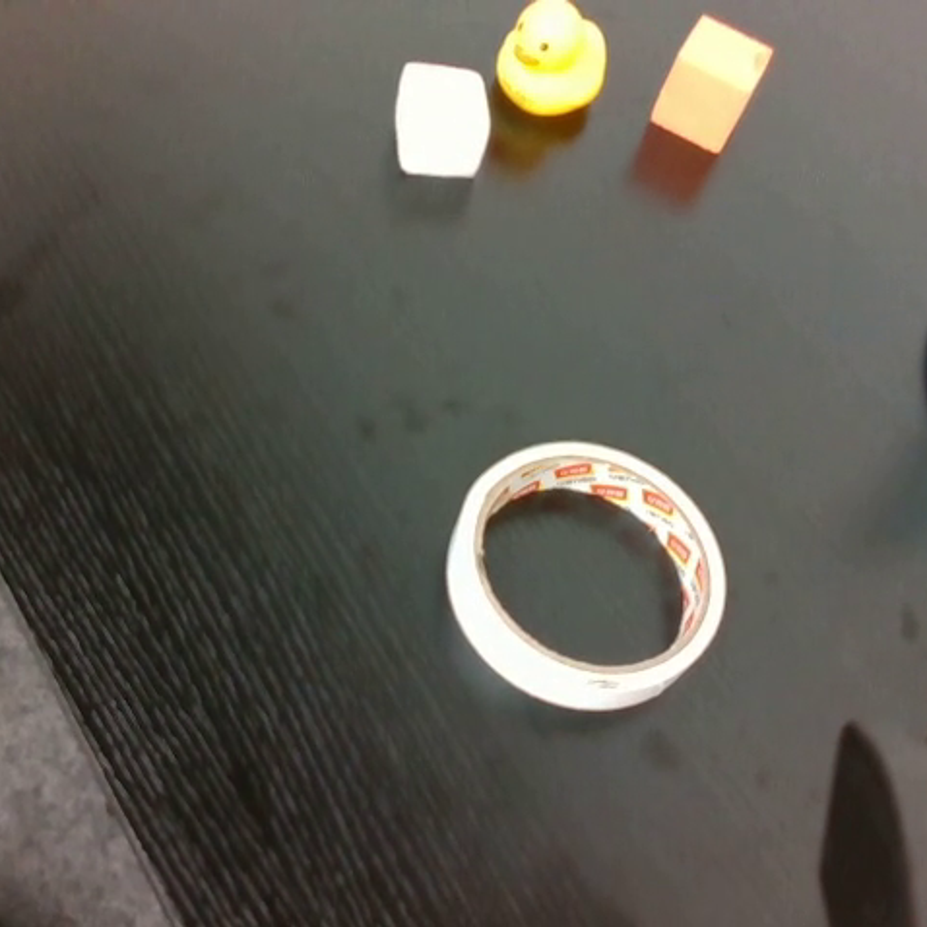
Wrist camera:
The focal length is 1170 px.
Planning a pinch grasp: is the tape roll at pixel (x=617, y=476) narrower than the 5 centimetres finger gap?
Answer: nope
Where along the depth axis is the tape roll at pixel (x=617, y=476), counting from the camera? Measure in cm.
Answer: roughly 36.4 centimetres
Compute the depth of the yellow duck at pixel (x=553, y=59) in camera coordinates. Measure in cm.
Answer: roughly 45.3 centimetres
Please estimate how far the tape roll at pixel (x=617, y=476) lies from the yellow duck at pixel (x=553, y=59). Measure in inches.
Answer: roughly 7.3 inches
